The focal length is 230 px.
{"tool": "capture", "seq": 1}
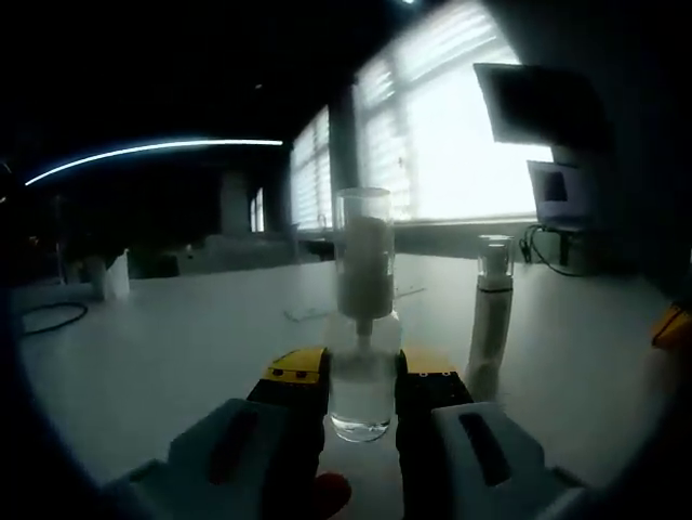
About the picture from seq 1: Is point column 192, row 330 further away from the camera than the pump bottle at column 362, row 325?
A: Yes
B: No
A: Yes
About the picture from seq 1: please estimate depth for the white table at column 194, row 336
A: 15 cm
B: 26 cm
B: 26 cm
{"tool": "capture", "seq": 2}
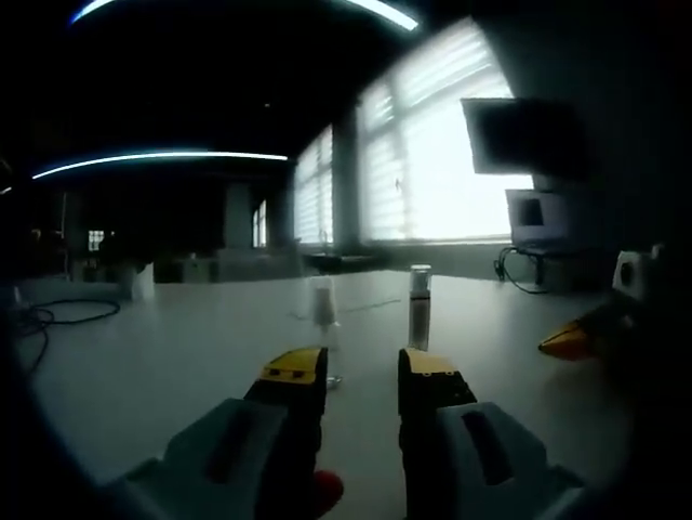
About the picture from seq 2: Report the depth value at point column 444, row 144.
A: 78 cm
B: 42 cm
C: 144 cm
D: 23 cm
C: 144 cm
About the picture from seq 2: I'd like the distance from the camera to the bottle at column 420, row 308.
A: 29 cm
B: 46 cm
A: 29 cm
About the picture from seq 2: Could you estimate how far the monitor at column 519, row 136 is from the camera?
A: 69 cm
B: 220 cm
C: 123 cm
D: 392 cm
A: 69 cm
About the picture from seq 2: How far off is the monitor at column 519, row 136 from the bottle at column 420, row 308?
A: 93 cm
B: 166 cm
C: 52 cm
A: 93 cm
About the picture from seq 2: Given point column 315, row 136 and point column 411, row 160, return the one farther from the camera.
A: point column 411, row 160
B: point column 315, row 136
B: point column 315, row 136
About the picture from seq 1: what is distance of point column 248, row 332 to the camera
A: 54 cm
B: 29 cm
B: 29 cm
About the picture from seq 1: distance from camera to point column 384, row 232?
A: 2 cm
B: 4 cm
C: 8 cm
C: 8 cm
